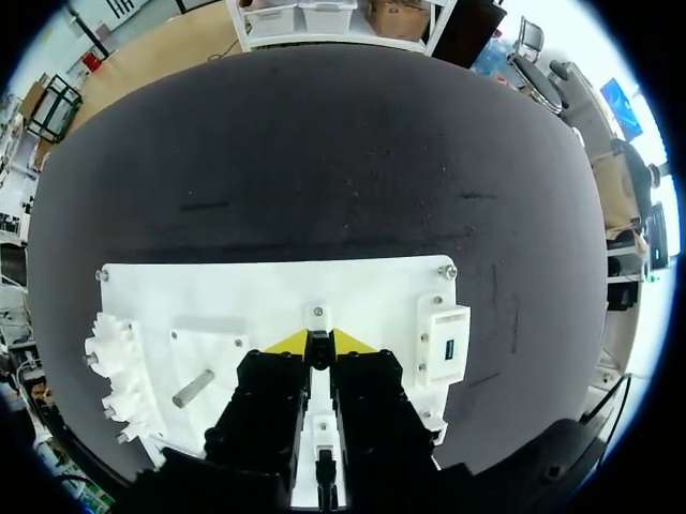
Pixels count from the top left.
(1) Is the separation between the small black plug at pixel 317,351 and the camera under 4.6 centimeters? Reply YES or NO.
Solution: NO
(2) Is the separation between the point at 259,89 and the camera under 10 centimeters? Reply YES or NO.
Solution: NO
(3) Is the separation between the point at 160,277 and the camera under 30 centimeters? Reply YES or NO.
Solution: YES
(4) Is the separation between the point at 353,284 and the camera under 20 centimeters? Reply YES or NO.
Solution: YES
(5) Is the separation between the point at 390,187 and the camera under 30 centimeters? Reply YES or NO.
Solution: YES
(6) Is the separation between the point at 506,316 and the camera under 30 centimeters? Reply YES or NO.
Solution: YES
